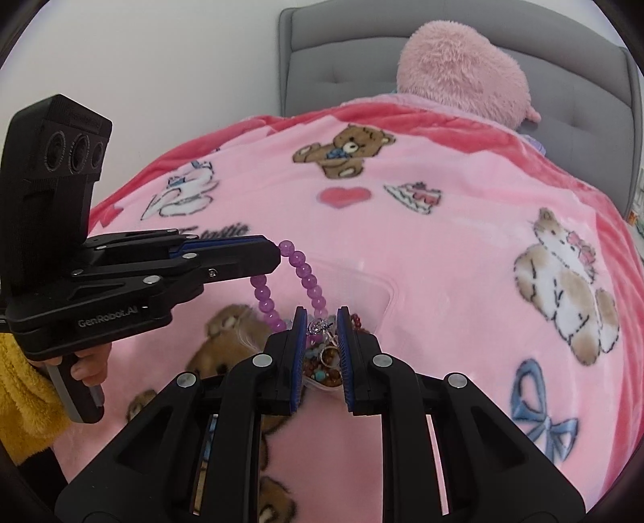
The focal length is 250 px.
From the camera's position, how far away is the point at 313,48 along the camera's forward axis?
818 mm

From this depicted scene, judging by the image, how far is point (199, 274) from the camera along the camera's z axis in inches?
4.04

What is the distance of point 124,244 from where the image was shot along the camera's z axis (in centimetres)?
11.5

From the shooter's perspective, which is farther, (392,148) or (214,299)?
(392,148)

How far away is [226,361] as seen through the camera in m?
0.21

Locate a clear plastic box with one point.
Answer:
(374, 294)

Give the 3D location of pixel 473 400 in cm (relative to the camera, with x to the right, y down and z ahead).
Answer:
(4.6, 4.4, 5.5)

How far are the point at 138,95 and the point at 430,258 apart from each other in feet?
3.36

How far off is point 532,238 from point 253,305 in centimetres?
39.0

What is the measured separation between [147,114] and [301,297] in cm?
91.4

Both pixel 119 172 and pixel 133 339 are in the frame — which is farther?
pixel 119 172

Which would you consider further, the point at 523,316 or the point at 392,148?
the point at 392,148

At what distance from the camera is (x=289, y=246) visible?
0.14 m

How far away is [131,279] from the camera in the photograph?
7.7 centimetres

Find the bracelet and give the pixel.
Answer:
(306, 278)

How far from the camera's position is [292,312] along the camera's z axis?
0.815 ft

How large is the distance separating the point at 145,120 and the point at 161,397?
994 millimetres

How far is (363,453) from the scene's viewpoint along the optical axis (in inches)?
5.39

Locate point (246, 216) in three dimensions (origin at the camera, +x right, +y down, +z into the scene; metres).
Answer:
(-0.117, -0.059, 0.376)
